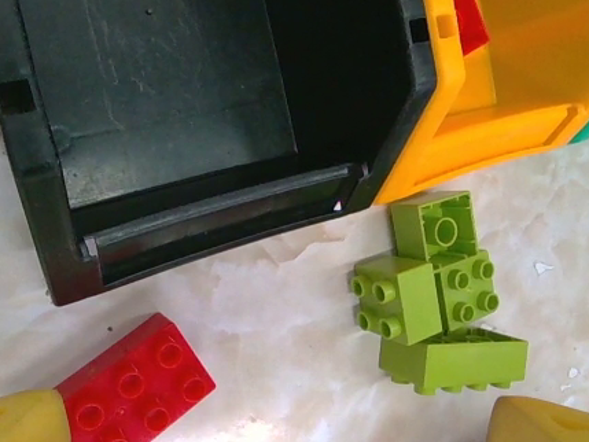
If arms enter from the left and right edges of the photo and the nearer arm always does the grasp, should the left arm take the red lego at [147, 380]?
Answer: yes
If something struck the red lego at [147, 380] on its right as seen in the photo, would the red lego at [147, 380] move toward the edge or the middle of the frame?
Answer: the edge
